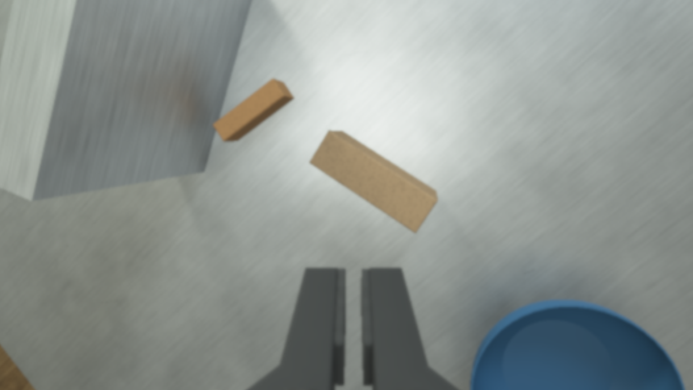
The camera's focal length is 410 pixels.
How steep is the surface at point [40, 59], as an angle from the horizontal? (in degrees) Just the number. 0
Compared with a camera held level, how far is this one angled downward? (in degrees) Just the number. 76
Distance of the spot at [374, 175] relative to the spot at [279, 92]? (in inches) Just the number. 3.7
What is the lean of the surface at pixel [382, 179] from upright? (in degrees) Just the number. 90
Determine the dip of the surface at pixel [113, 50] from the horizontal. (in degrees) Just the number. 90
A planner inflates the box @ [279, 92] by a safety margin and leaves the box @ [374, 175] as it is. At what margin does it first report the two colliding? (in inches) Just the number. 1.8
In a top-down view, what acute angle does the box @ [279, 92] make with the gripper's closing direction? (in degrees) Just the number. 34
